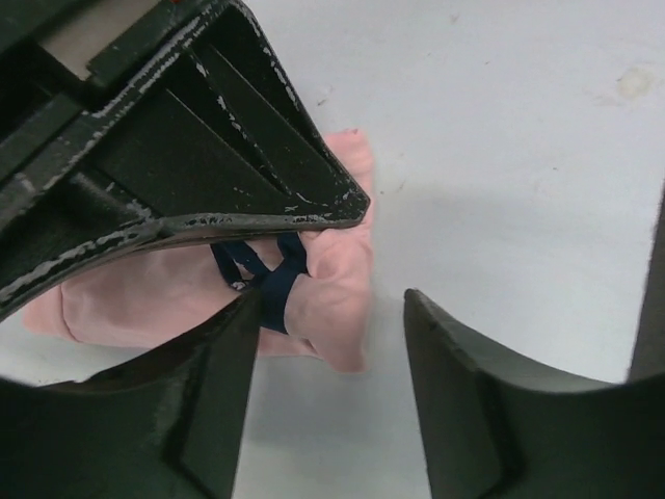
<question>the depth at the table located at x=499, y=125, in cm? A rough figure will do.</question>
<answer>It's 16 cm away.</answer>
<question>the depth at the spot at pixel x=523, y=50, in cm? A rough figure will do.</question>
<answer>It's 16 cm away.</answer>
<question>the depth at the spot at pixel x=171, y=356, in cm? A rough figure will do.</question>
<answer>It's 9 cm away.</answer>
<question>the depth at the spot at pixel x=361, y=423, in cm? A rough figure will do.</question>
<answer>It's 17 cm away.</answer>
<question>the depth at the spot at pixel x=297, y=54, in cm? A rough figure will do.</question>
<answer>It's 19 cm away.</answer>
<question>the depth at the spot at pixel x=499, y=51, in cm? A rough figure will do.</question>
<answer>It's 16 cm away.</answer>
